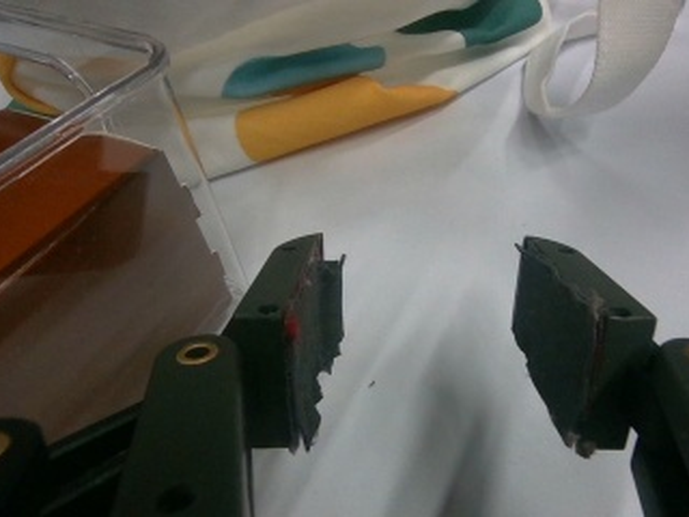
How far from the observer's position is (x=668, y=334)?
0.125m

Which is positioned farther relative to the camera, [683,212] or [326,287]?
[683,212]

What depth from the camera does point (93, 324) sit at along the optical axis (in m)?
0.095

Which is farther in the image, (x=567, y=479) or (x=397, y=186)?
(x=397, y=186)

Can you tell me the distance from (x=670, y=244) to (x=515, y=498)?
0.099 m

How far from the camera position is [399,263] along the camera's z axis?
5.95 inches

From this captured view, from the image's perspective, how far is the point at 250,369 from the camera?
74 millimetres

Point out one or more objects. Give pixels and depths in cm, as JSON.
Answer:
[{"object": "tray wall", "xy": [153, 80], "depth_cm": 8.4}, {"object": "bag", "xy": [354, 74], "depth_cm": 18.2}]

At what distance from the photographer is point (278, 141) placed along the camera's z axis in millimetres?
181

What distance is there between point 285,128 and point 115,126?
0.088m

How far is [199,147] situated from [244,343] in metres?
0.123

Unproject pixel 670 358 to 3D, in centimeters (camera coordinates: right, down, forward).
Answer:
(4.6, 1.4, 6.3)

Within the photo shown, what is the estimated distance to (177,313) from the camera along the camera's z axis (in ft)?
0.380

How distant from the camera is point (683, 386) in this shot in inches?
2.27

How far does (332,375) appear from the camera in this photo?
128 millimetres

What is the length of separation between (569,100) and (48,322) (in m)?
0.206

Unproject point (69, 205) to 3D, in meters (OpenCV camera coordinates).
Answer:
(-0.050, -0.010, 0.088)
